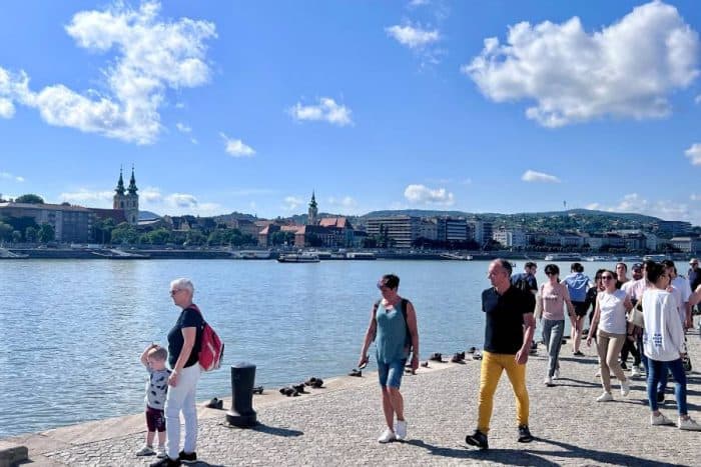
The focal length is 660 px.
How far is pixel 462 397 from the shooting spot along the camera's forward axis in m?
10.1

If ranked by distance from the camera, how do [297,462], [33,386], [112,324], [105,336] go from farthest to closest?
[112,324] → [105,336] → [33,386] → [297,462]

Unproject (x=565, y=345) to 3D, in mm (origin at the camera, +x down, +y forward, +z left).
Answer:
(2769, 16281, -5303)

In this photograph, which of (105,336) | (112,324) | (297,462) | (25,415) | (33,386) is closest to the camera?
(297,462)

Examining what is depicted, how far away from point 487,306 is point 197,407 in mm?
4524

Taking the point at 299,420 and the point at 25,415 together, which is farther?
the point at 25,415

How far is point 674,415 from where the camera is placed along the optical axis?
8664 millimetres

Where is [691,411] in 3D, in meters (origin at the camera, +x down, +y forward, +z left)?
(2.41, 8.90, -4.60)

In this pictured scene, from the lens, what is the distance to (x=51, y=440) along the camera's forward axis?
7.44 meters

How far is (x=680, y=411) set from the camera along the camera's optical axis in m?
7.95

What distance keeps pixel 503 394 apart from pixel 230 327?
21275mm

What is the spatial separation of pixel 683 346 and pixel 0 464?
779 cm

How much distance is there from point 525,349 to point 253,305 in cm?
3658

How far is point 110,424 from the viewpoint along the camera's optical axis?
27.2 feet

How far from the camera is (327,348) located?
75.3ft

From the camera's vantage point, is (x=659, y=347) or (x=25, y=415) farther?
(x=25, y=415)

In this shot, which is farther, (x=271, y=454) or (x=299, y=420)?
(x=299, y=420)

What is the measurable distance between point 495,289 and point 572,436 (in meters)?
2.13

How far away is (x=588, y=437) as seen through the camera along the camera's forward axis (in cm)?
764

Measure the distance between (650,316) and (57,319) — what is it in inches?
1212

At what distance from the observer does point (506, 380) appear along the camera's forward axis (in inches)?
451

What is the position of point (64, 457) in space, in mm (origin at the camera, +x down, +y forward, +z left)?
(2321, 6824, 2958)

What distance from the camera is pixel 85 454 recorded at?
692 cm
